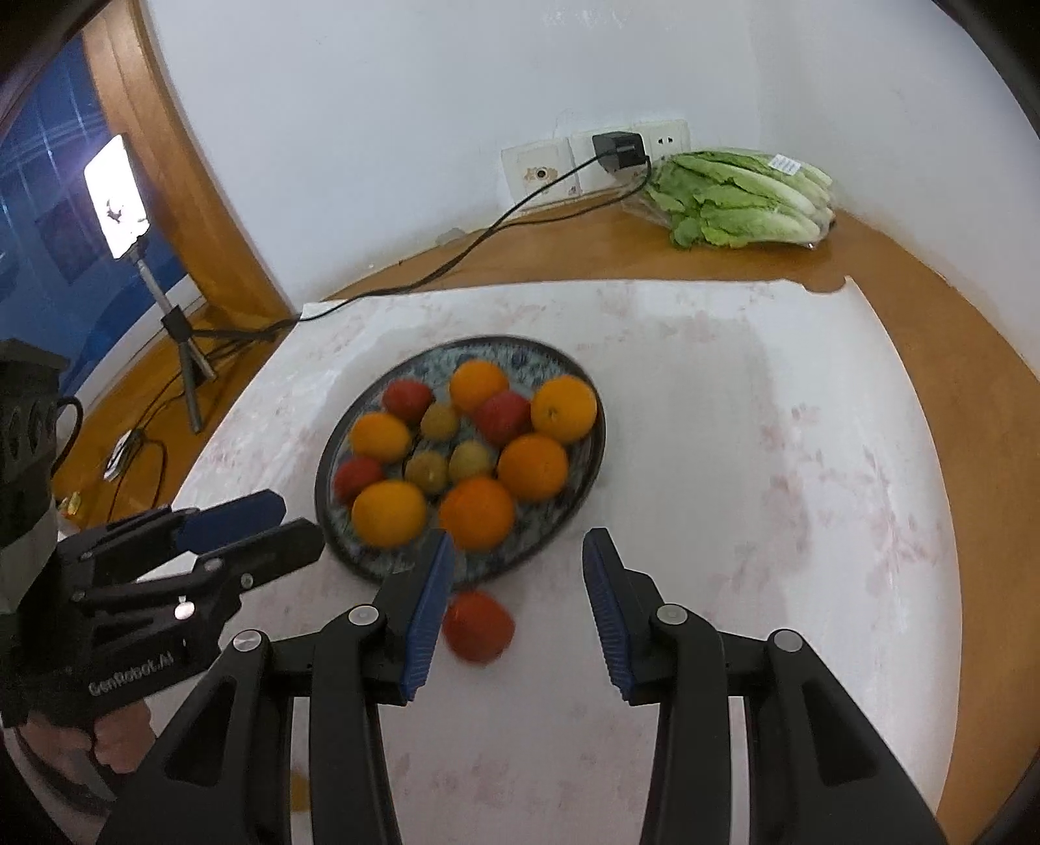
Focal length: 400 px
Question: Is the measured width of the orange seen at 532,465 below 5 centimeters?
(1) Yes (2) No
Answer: 1

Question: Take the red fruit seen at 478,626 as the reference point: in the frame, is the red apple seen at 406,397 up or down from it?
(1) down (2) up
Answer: 2

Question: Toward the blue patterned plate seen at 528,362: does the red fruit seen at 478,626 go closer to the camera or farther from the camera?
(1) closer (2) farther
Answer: 2

